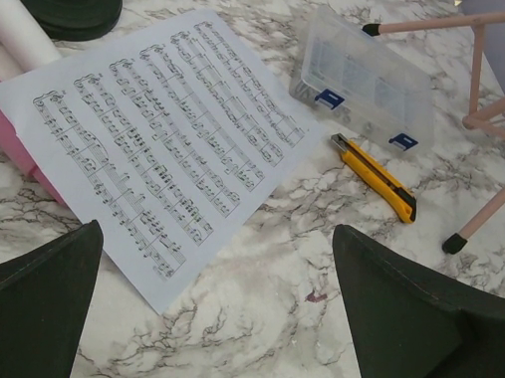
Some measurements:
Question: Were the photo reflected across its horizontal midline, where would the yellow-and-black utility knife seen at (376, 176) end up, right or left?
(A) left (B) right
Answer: B

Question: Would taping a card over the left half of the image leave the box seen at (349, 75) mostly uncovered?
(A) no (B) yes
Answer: B

